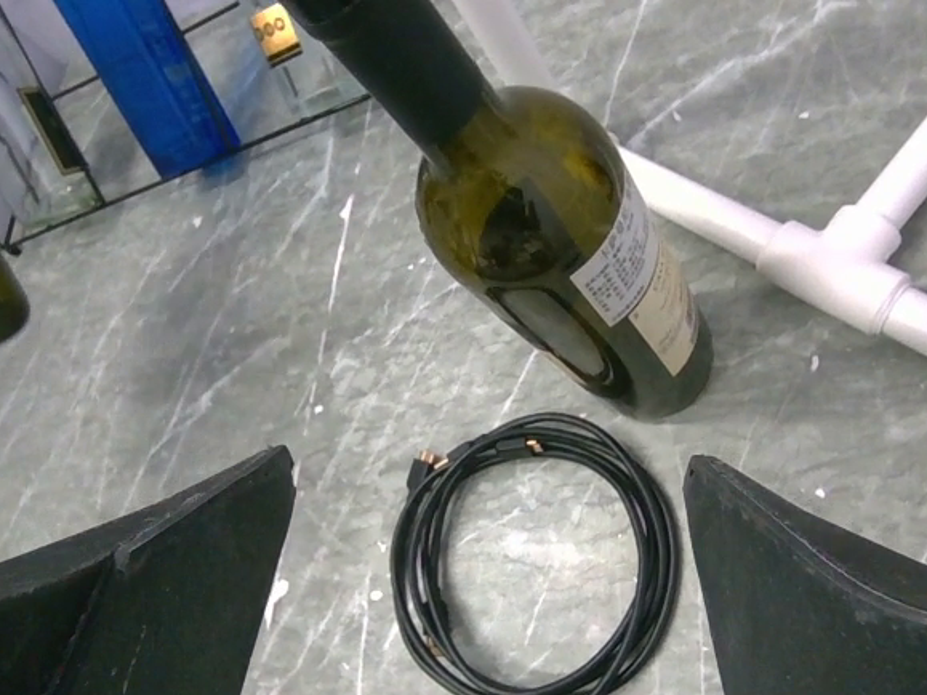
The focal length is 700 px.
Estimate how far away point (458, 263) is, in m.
0.239
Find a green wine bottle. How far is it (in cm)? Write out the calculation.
Position in the image: (530, 207)
Edges: (426, 239), (606, 132)
Size in pixels = sqrt((606 - 426)^2 + (239 - 132)^2) = 209 px
True size: about 7.0 cm
Depth = focal length * true size / size in pixels = 700 * 7.0 / 209 = 23.4 cm
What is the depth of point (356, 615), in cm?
43.5
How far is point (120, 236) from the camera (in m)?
0.681
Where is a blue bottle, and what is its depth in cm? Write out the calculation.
Position in the image: (128, 36)
Edges: (111, 94), (189, 50)
Size in pixels = sqrt((189 - 111)^2 + (94 - 50)^2) = 90 px
True size: about 7.5 cm
Depth = focal length * true size / size in pixels = 700 * 7.5 / 90 = 58.3 cm
